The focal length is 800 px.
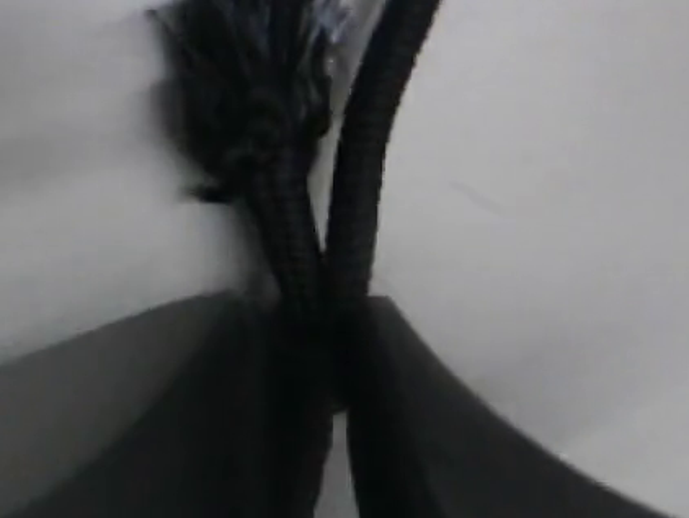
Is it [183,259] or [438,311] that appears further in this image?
[438,311]

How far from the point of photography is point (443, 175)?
140 millimetres

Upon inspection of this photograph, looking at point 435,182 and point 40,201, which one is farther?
point 435,182

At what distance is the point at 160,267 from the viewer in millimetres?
121

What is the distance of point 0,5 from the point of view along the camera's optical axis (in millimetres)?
104

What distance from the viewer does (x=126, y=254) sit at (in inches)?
4.68

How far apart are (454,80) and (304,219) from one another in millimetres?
39

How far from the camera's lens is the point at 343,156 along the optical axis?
0.400 feet

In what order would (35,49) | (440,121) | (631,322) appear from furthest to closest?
(631,322) → (440,121) → (35,49)

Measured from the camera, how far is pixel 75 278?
11.6 cm

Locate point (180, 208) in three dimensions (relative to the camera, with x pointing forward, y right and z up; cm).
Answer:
(12.1, -2.5, 0.8)

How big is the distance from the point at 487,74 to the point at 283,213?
0.155ft

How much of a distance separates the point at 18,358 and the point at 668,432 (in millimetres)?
133

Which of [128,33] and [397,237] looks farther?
[397,237]

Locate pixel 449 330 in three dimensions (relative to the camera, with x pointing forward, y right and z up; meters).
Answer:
(0.148, 0.019, -0.013)

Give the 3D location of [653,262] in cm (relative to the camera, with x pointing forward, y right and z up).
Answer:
(16.6, 6.2, 0.0)

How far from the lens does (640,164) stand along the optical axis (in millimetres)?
159

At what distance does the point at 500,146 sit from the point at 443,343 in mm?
37

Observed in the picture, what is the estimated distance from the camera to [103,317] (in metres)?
0.12

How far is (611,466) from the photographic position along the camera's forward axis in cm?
17.3

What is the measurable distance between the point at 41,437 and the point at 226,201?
0.04m

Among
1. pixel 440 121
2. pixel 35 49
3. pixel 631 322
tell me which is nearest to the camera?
pixel 35 49
